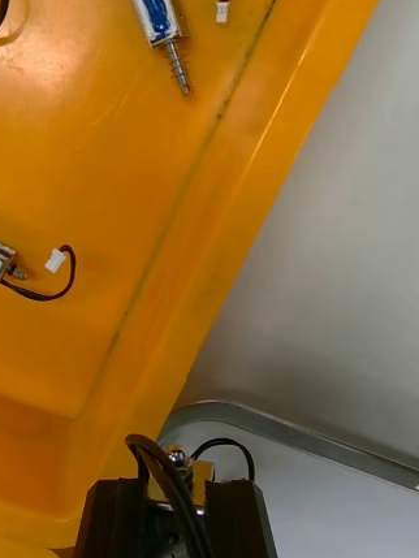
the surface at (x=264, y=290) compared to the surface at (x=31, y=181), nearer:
the surface at (x=31, y=181)
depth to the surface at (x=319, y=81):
6.8 in
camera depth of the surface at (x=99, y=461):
8.3 in
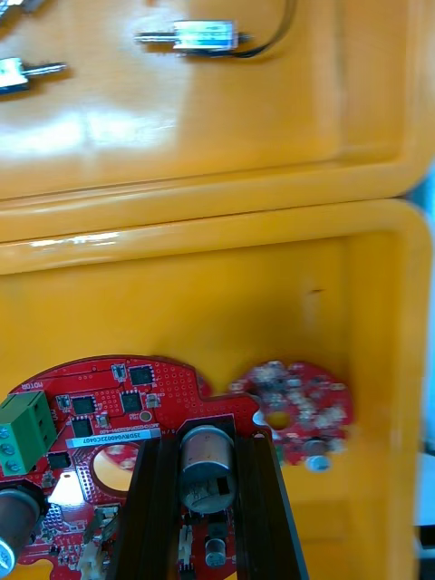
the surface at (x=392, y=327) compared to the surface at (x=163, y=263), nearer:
the surface at (x=392, y=327)
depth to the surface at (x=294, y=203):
6.3 in
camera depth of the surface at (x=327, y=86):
8.1 in
